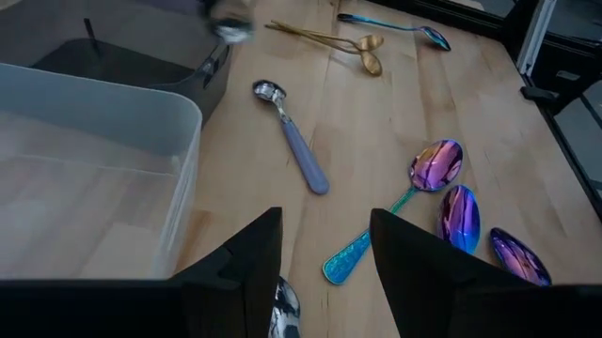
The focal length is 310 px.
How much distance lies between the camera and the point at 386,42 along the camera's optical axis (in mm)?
491

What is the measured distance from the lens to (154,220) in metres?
0.23

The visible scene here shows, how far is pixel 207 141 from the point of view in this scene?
0.942ft

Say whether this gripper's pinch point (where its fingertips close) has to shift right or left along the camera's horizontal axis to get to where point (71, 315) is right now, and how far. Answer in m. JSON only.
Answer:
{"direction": "left", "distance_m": 0.037}

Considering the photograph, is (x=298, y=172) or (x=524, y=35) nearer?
(x=298, y=172)

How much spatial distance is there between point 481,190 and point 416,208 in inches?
3.67

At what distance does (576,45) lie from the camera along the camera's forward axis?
62.0cm

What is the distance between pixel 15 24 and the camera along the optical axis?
277 mm

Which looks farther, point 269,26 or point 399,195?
point 269,26

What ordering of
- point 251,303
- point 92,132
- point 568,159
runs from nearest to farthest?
point 251,303
point 92,132
point 568,159

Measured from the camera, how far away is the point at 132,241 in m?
0.21

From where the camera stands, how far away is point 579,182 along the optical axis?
377mm

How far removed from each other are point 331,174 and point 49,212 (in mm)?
226

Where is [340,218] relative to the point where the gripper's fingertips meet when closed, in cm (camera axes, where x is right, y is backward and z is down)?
(2.2, -15.8, 2.2)

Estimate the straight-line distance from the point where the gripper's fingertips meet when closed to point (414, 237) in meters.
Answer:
0.04

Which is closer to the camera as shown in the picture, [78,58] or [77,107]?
[77,107]

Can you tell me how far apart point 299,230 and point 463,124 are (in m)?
0.28

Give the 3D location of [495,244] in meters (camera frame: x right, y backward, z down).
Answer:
(0.177, -0.278, 0.067)

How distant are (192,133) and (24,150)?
142 millimetres

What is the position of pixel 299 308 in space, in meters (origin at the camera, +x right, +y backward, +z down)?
(-0.003, -0.211, 0.095)

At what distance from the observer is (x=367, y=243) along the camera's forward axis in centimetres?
25.6

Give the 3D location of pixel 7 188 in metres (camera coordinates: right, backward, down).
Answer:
(-0.214, -0.219, 0.012)

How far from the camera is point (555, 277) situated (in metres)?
0.28

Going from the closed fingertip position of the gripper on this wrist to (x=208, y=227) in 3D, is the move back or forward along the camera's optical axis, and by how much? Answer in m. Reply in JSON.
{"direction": "forward", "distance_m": 0.126}

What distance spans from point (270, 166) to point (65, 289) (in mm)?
252

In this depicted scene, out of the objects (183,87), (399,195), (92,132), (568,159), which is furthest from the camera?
(568,159)

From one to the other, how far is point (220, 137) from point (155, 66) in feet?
0.41
